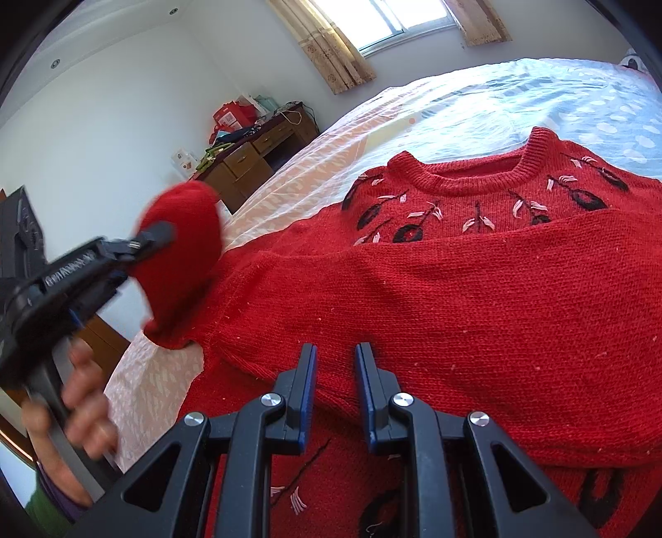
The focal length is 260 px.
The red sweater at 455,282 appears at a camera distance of 4 inches.
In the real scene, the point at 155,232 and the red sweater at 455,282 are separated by 8 inches, point to point.
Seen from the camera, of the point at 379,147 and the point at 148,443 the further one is the point at 379,147.
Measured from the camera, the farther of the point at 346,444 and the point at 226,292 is the point at 226,292.
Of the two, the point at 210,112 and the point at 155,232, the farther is the point at 210,112.
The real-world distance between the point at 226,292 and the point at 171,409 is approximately 5 inches.
